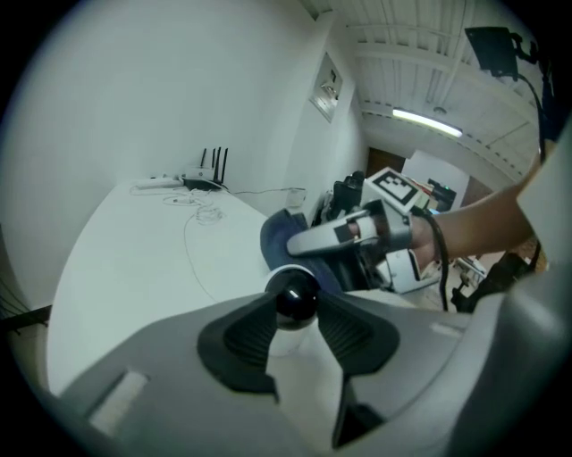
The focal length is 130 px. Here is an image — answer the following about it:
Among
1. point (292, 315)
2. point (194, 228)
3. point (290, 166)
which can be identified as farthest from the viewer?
point (290, 166)

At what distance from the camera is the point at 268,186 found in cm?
116.8

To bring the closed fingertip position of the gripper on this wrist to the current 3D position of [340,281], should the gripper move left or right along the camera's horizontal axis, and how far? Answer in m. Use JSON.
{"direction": "right", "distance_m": 0.055}

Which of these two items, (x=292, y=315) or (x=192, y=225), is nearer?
(x=292, y=315)

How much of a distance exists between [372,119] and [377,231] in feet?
12.377

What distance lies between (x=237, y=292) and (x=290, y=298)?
13.0cm

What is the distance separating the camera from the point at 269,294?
0.104 metres

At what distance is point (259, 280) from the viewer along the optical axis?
0.240 metres

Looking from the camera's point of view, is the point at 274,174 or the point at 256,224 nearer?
the point at 256,224

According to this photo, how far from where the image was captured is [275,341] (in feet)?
0.465

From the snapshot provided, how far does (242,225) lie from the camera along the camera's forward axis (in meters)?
0.410

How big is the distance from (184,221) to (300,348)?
408 mm

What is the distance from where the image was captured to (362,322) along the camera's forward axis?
61mm

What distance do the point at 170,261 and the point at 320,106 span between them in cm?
149.9

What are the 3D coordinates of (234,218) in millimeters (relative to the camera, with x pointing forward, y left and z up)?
(437, 190, 30)

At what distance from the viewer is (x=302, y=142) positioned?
1.069 meters

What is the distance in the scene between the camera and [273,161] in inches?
43.38

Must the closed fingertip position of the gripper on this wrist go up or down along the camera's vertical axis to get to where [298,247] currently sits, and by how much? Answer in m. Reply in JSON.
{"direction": "up", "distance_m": 0.031}

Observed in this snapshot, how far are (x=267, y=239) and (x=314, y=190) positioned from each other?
1584 millimetres

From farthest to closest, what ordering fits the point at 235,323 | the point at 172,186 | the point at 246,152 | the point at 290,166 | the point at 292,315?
the point at 290,166
the point at 246,152
the point at 172,186
the point at 292,315
the point at 235,323

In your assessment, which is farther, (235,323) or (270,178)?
(270,178)

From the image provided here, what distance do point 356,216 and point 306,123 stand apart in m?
1.213

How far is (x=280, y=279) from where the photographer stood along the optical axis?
0.418 feet

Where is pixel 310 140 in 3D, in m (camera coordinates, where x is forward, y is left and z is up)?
(1.137, -0.187, 0.817)

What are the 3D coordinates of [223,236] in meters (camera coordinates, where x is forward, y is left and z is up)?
(0.330, 0.174, -0.024)

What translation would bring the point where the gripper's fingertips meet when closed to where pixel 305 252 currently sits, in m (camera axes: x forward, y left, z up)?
(0.033, -0.008, 0.026)

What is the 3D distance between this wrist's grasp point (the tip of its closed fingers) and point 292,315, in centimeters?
3.1
